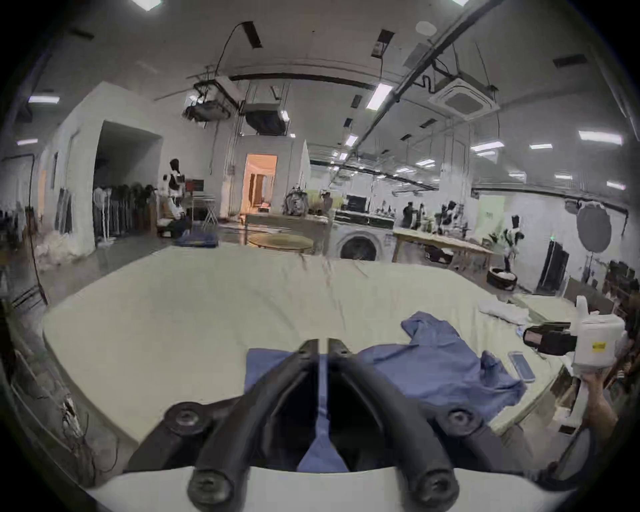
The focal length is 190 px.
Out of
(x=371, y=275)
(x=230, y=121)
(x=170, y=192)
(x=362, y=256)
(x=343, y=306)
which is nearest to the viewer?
(x=343, y=306)

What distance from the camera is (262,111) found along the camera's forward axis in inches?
161.49

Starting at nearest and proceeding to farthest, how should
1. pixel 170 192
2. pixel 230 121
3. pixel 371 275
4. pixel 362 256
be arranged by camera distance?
pixel 371 275
pixel 362 256
pixel 170 192
pixel 230 121

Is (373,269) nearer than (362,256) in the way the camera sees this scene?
Yes

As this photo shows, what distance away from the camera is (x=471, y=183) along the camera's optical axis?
526.9 centimetres

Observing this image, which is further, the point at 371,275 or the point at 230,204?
the point at 230,204

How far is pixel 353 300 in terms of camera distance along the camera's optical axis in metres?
0.705

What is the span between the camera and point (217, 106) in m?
3.722

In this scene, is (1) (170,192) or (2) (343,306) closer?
(2) (343,306)

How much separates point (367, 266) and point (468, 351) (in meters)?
0.777

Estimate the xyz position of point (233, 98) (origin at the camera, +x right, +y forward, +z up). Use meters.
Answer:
(-2.186, 3.349, 3.987)

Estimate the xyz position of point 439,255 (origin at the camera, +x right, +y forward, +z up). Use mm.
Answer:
(2879, 4019, 21)

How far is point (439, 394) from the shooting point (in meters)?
0.301

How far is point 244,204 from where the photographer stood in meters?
6.417

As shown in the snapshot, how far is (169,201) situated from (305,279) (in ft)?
12.225

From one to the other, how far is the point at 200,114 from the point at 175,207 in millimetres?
3529

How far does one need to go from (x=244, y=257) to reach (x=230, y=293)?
0.391 m

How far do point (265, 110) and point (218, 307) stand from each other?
565.9 centimetres

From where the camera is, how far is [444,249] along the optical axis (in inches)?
159.76

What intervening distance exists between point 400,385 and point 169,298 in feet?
2.288

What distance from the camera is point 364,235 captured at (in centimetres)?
173.6

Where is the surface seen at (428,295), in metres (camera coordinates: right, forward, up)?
(0.526, 0.817, -0.187)

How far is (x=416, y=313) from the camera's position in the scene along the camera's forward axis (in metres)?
0.648
